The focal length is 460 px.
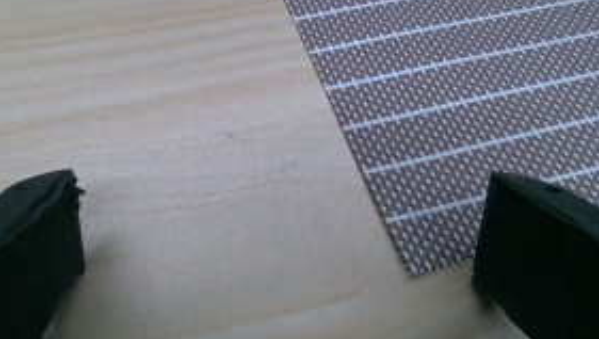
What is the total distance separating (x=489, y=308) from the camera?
10.1cm

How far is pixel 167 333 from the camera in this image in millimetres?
90

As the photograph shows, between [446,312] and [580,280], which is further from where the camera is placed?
[446,312]

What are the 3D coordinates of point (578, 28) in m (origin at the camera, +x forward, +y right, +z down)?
(0.142, 0.079, -0.040)

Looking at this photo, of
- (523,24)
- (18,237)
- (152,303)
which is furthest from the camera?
(523,24)

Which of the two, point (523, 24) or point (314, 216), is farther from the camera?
point (523, 24)

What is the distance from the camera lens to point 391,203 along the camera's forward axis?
10.9 cm

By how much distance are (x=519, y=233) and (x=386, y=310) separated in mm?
31

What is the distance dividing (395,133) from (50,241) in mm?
82

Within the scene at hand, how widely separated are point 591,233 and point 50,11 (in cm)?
13.8

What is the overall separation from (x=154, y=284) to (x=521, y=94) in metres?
0.104

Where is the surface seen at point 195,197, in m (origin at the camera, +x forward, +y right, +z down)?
(0.105, -0.024, 0.006)

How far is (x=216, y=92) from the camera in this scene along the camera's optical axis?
4.68 inches

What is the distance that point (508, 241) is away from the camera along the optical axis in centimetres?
8.5

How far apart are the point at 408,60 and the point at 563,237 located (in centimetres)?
6.9

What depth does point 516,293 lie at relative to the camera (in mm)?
83

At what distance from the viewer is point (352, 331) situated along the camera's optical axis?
9.5 centimetres

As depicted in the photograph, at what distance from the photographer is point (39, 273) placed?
0.224ft

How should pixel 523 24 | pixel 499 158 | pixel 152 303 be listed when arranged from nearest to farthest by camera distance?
pixel 152 303
pixel 499 158
pixel 523 24

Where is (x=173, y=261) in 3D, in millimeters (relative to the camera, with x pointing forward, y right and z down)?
(97, -27, 20)

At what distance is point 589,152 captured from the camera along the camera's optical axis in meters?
0.122

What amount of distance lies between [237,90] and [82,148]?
0.137 feet

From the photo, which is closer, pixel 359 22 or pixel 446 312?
pixel 446 312
